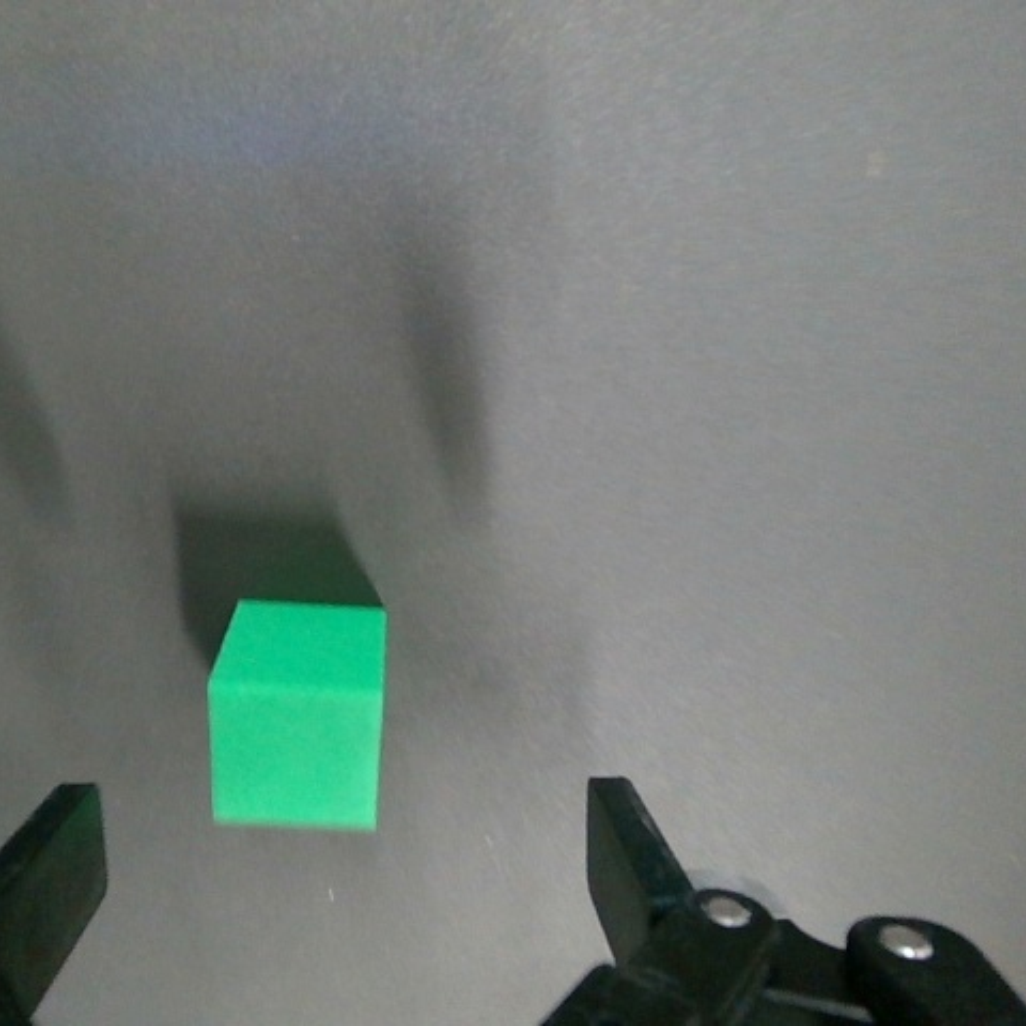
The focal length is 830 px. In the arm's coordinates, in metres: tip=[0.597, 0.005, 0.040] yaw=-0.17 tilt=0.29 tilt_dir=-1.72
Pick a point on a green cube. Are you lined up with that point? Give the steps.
Green cube: pixel (296, 714)
Where the gripper would land: (350, 804)
Offset right in the picture ≈ -0.010 m
Offset up in the picture ≈ 0.022 m
Picture right, in the arm's axes = (cos(yaw), sin(yaw)) = (cos(-0.17), sin(-0.17)) = (0.986, -0.169)
Picture up, in the arm's axes = (-sin(yaw), cos(yaw)) = (0.169, 0.986)
Move = offset right * picture right + offset up * picture up = -0.010 * (0.986, -0.169) + 0.022 * (0.169, 0.986) = (-0.006, 0.023) m
New position = tip + move = (0.597, 0.005) + (-0.006, 0.023) = (0.591, 0.028) m
Length of the move = sqrt((-0.006)^2 + 0.023^2) = 0.024 m
Lined up (within 0.02 m)? 0.024 >= 0.02, so no
